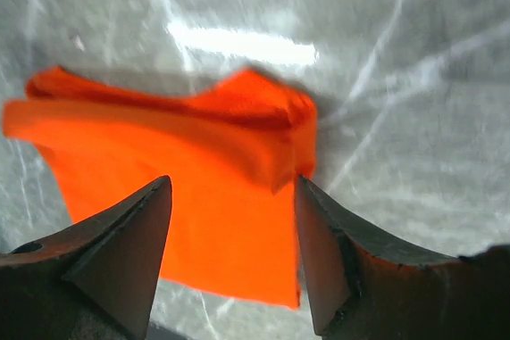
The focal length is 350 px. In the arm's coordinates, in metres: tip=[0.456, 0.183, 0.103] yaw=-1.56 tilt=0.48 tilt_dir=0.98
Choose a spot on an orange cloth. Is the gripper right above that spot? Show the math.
Orange cloth: at (232, 144)
Going straight down, the gripper lands at: (287, 105)
Gap right in the picture: about -0.021 m
Gap up in the picture: about -0.013 m
Picture right, in the arm's axes = (cos(yaw), sin(yaw)) = (cos(-1.56), sin(-1.56)) = (0.011, -1.000)
Picture up, in the arm's axes = (-sin(yaw), cos(yaw)) = (1.000, 0.011)
Move = gap right * picture right + gap up * picture up = -0.021 * (0.011, -1.000) + (-0.013) * (1.000, 0.011) = (-0.013, 0.021) m
Target = tip + move = (0.456, 0.183) + (-0.013, 0.021) = (0.443, 0.204) m
Length of the move = sqrt((-0.013)^2 + 0.021^2) = 0.025 m
Lined up (within 0.02 m)? 0.025 >= 0.02, so no
